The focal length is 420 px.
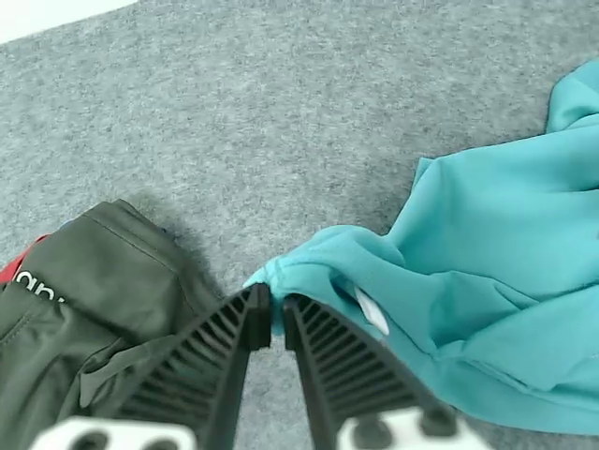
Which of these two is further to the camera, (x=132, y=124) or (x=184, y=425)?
(x=132, y=124)

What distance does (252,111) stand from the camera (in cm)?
27.7

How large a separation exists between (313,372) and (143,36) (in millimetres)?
266

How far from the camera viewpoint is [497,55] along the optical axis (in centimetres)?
26.8

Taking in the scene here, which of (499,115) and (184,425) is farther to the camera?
(499,115)

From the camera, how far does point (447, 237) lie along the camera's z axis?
21.1cm

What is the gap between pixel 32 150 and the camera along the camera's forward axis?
0.286 metres

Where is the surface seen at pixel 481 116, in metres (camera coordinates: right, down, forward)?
(0.118, -0.065, 0.265)

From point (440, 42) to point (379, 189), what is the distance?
0.102 m

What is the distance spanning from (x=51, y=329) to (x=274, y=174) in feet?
0.488

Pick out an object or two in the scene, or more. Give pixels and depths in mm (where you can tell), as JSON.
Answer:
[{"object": "grey table", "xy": [282, 112], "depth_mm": 275}, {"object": "crumpled olive garment", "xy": [103, 301], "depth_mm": 218}, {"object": "teal shirt", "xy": [487, 262]}]

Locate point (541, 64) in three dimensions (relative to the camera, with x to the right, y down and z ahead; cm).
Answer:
(15.5, -9.8, 26.6)

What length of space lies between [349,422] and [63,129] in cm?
28.0

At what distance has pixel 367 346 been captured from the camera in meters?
0.100

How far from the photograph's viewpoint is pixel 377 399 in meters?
0.084

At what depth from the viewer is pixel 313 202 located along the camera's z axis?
0.887ft

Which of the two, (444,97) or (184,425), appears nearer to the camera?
(184,425)

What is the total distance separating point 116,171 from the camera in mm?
281
